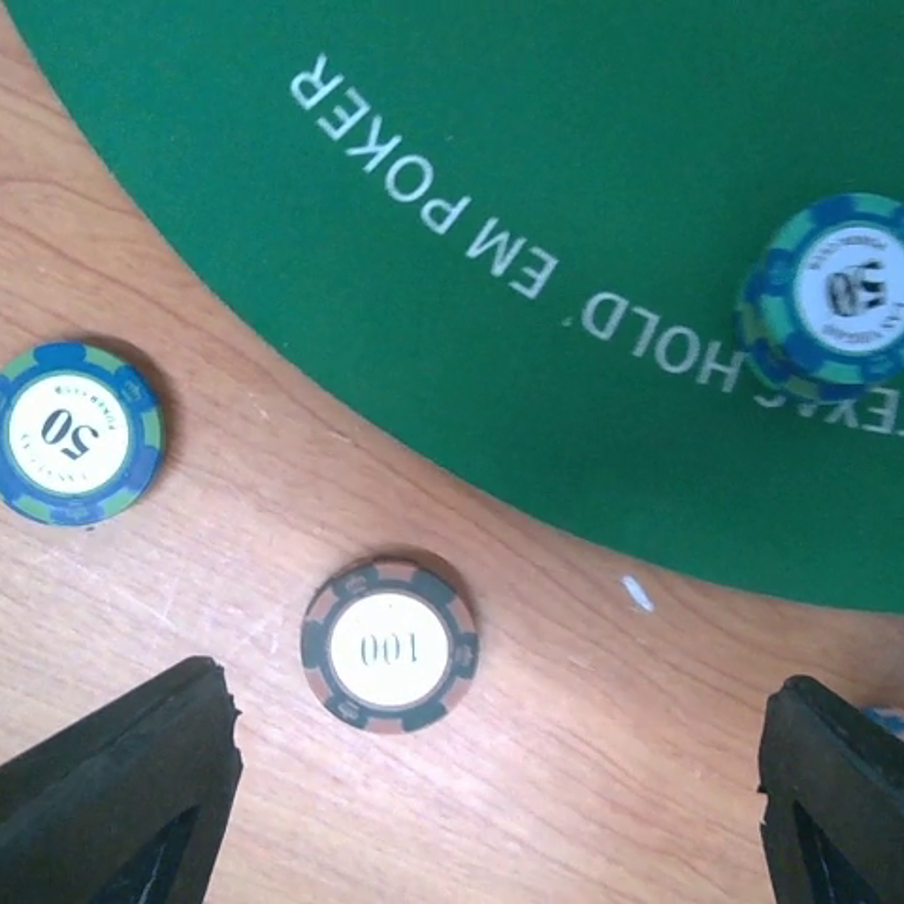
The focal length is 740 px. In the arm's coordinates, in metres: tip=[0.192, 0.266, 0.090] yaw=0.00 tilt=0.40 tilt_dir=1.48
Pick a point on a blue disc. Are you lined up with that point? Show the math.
Blue disc: pixel (68, 422)
Going straight down, the gripper lands at: (495, 578)
Gap right in the picture ≈ -0.094 m
Gap up in the picture ≈ 0.036 m
Picture right, in the arm's axes = (cos(yaw), sin(yaw)) = (cos(0.00), sin(0.00)) = (1.000, 0.000)
Picture up, in the arm's axes = (-sin(yaw), cos(yaw)) = (0.000, 1.000)
Move = gap right × picture right + gap up × picture up = -0.094 × (1.000, 0.000) + 0.036 × (0.000, 1.000) = (-0.094, 0.036) m
Target = tip + move = (0.192, 0.266) + (-0.094, 0.036) = (0.098, 0.302) m
Distance to move = √((-0.094)² + 0.036²) = 0.101 m
Lined up (within 0.02 m)? 0.101 ≥ 0.02, so no
